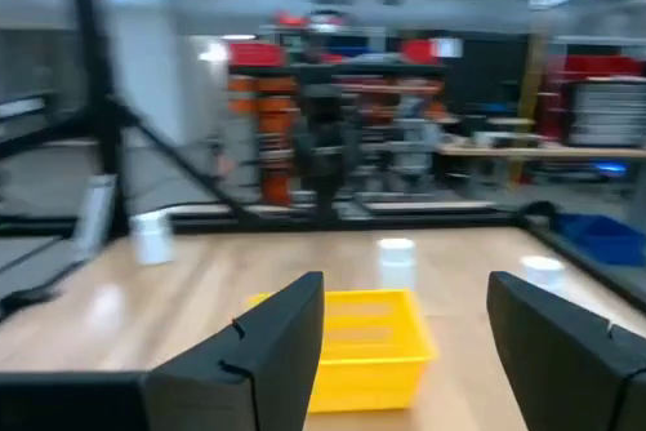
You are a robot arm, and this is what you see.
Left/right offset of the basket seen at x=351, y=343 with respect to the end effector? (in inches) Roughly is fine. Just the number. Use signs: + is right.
-1

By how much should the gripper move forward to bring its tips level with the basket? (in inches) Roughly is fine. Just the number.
9

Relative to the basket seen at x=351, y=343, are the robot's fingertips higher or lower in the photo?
higher

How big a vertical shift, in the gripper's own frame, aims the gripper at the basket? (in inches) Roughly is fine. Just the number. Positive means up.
-8

